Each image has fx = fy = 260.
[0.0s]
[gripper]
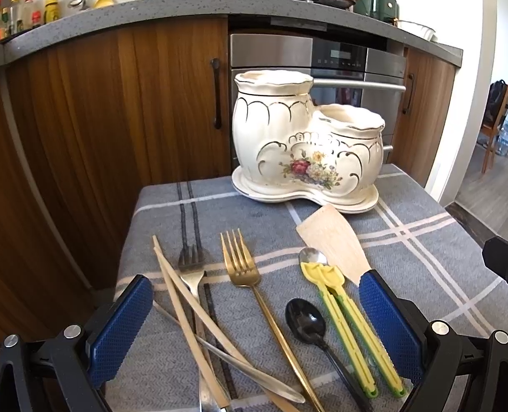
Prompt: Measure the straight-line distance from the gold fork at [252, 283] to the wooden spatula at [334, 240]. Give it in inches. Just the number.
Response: 3.7

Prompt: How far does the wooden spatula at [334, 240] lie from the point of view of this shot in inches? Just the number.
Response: 9.8

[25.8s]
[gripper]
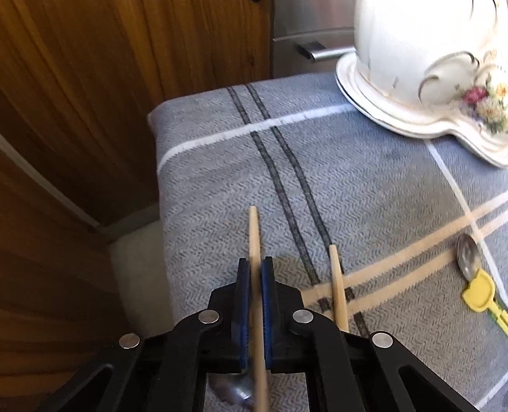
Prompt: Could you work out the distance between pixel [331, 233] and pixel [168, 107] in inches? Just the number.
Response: 6.1

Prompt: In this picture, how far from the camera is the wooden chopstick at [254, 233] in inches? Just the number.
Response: 5.4

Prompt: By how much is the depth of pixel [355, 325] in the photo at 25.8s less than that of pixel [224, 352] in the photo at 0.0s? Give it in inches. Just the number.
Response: 2.1

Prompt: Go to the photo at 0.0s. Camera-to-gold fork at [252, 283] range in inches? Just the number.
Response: 8.8

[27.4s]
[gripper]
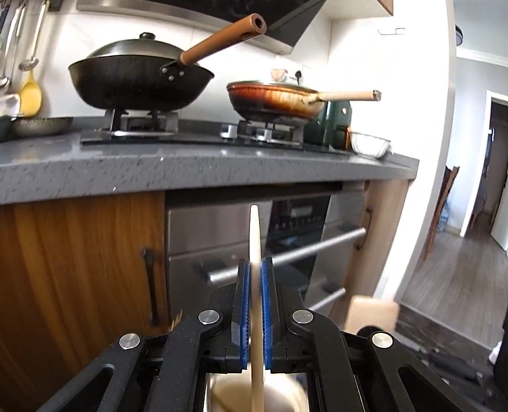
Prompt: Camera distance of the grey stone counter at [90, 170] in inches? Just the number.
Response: 9.4

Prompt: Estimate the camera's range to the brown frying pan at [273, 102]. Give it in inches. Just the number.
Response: 25.9

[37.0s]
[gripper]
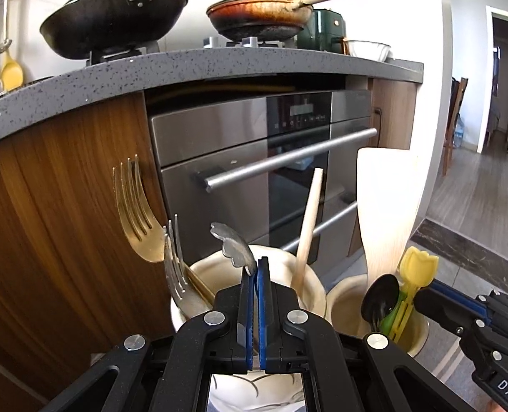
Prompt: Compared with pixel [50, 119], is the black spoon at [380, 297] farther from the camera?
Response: no

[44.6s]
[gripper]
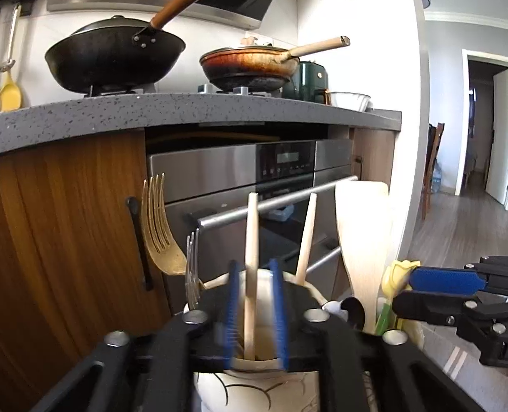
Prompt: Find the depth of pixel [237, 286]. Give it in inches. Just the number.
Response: 3.9

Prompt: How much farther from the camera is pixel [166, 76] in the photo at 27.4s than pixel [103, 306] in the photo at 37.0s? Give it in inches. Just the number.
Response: 2.2

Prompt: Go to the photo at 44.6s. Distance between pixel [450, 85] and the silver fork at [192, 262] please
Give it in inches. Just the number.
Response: 145.4

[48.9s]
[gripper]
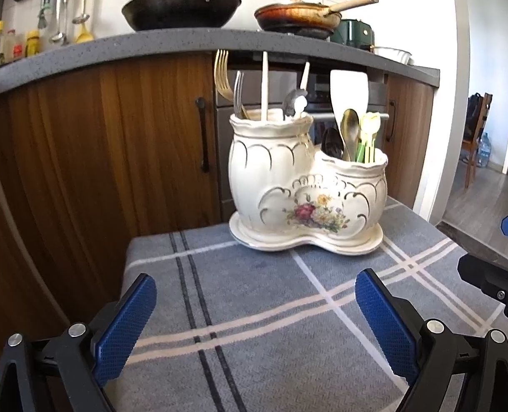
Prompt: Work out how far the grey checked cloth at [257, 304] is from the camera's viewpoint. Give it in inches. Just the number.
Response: 9.0

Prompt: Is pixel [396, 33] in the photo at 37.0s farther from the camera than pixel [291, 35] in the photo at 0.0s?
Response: yes

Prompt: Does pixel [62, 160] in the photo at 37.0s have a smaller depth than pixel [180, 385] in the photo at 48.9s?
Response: no

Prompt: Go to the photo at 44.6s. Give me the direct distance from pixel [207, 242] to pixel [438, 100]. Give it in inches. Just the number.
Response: 138.8

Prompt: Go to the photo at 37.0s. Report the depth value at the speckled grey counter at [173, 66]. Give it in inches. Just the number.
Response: 10.6

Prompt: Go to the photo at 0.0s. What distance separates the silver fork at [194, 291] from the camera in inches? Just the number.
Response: 8.0

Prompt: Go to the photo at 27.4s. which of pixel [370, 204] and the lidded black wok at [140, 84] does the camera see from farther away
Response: pixel [370, 204]

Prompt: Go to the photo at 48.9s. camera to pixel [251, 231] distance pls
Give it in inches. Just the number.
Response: 11.2

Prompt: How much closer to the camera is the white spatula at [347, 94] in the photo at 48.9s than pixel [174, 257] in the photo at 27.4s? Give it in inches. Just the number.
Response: 3.9

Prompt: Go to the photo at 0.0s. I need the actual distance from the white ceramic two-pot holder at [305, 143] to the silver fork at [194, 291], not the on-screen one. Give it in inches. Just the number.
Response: 7.0

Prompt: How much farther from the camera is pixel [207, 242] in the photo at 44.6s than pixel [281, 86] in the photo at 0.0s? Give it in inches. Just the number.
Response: 8.5

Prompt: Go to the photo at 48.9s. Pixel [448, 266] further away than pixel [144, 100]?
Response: no

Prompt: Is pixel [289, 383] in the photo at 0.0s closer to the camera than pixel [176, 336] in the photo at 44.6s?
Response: no

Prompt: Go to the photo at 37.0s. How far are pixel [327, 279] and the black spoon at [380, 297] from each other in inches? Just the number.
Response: 31.2

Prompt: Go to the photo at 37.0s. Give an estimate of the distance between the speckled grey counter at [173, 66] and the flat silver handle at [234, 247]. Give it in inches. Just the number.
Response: 10.2

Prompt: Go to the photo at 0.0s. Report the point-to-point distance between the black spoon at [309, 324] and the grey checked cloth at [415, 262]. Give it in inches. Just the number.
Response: 5.8

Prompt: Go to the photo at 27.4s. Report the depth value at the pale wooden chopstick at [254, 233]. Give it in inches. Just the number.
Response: 5.5

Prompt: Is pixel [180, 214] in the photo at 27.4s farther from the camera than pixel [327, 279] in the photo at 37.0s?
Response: no

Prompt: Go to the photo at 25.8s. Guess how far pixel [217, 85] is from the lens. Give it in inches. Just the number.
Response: 15.7

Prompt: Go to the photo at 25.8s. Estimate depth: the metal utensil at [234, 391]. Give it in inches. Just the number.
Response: 3.9

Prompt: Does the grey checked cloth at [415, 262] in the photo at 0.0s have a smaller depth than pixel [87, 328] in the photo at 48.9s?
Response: no

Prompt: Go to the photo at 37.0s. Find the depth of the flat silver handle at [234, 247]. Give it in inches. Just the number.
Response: 4.6

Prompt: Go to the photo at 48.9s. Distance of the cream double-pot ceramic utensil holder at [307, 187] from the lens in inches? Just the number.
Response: 9.6

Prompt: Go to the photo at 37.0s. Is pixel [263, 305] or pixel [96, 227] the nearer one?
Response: pixel [263, 305]

